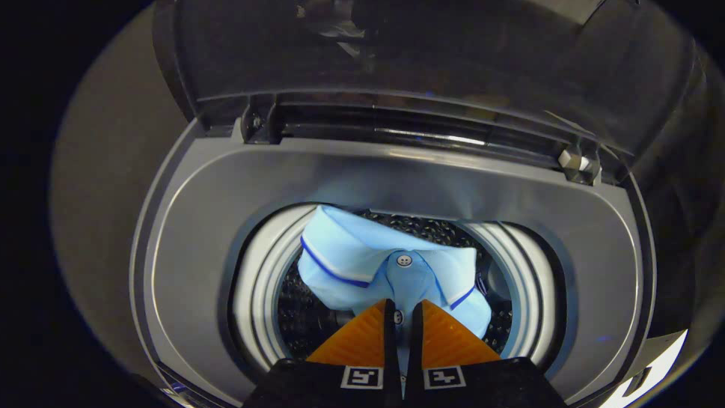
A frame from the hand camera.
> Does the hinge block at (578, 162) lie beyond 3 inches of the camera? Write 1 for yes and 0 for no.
1
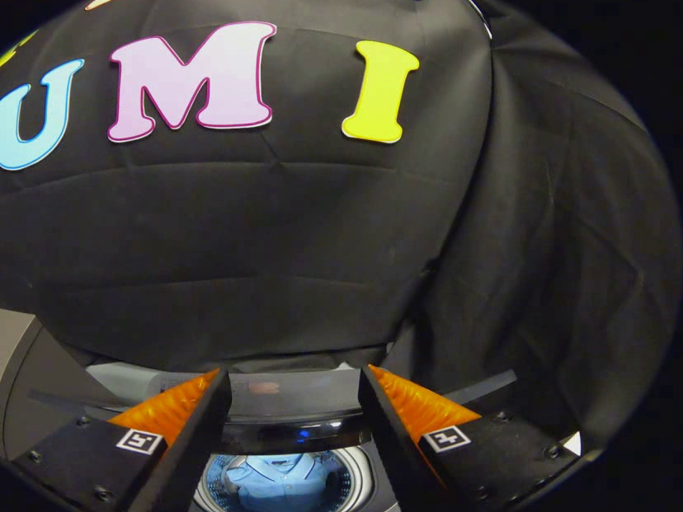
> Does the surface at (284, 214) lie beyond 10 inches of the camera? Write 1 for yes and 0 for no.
1
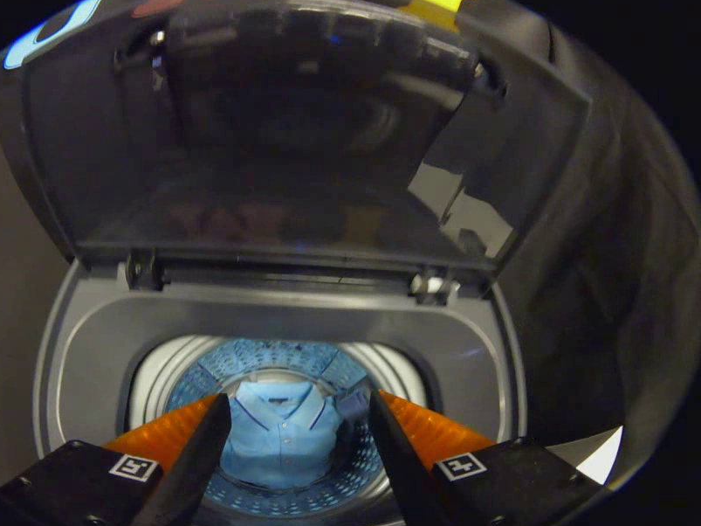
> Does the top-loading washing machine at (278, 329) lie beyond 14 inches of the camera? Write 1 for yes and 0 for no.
0
